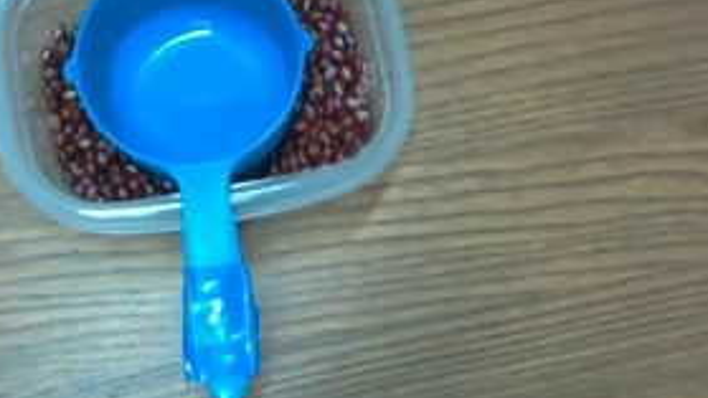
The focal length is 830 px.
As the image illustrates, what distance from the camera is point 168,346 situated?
0.36 metres

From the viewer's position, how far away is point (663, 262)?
0.41 meters

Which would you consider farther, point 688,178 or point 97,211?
point 688,178

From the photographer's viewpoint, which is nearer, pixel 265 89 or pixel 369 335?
pixel 265 89

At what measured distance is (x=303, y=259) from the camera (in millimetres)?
381

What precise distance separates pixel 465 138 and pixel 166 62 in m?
0.15

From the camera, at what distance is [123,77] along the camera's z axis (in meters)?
0.35

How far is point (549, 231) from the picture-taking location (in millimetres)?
402

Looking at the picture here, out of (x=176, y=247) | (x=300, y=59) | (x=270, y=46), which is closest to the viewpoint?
(x=300, y=59)

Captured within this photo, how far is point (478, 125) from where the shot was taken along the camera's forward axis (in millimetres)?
408

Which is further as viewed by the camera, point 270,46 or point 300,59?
point 270,46

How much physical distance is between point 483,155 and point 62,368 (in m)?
0.22

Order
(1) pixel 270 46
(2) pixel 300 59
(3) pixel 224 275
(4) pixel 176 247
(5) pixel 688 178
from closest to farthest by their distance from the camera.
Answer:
(3) pixel 224 275 → (2) pixel 300 59 → (1) pixel 270 46 → (4) pixel 176 247 → (5) pixel 688 178

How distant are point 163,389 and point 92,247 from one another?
0.07 meters

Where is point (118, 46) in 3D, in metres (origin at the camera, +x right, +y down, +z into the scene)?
(-0.098, -0.063, 0.340)

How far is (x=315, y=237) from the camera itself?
15.12 inches

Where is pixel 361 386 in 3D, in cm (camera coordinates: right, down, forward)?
(0.3, 8.6, 37.3)

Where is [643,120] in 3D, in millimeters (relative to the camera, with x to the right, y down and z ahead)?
(142, -38, 422)

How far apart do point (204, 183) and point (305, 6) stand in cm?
10.2

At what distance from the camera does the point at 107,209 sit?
0.30m

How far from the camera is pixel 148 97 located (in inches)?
13.88

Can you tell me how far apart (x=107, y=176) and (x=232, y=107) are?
0.06 m

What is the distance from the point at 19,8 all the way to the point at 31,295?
0.13 metres
